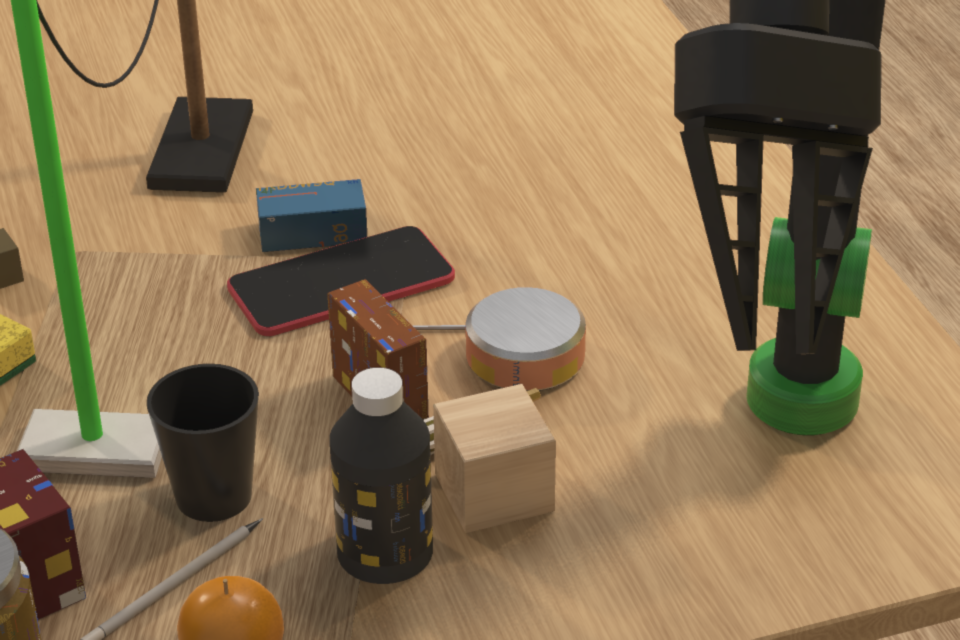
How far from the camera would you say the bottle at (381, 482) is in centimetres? approx. 122 cm
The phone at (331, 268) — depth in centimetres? approx. 153 cm
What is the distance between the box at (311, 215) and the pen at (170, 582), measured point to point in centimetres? approx. 38 cm
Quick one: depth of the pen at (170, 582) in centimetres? approx. 127 cm
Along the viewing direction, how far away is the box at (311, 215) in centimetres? approx. 155 cm
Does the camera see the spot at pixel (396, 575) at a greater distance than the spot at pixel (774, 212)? no
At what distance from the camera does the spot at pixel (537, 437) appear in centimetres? approx. 129 cm
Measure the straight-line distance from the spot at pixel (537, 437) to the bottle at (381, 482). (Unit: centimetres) approx. 12 cm
